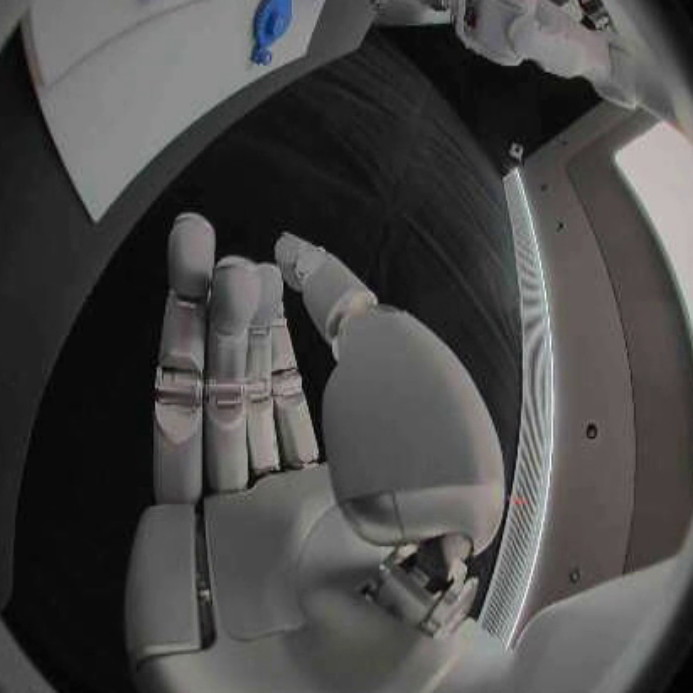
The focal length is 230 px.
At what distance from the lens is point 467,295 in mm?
1128

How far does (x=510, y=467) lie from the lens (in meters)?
1.176

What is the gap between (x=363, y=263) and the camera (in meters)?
0.786

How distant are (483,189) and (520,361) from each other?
1164 millimetres

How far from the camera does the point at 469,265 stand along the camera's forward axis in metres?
1.193

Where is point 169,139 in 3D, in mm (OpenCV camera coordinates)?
(-173, -168, 142)

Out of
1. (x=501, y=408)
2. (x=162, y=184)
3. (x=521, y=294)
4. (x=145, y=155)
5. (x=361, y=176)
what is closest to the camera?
(x=145, y=155)

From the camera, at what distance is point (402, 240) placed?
916mm

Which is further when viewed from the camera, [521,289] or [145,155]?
[521,289]

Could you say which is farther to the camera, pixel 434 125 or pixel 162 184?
pixel 434 125

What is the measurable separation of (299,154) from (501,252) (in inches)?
64.89

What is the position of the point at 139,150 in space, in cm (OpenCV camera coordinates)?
(-17.9, -13.9, 11.3)

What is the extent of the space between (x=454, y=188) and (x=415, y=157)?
364 mm

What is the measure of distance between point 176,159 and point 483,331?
138.4 centimetres

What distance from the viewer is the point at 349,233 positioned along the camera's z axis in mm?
776

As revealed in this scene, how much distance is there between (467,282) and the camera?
1151 millimetres

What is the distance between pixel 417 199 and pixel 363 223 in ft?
1.395

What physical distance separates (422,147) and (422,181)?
11.54 inches

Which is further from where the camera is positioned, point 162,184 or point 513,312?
point 513,312

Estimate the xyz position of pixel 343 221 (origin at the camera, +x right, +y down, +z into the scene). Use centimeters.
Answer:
(-0.6, -35.9, 76.6)

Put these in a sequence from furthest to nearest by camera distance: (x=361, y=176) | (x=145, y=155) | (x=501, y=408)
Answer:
(x=501, y=408)
(x=361, y=176)
(x=145, y=155)

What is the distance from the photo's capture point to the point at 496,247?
149.0 cm

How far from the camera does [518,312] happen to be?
1534mm
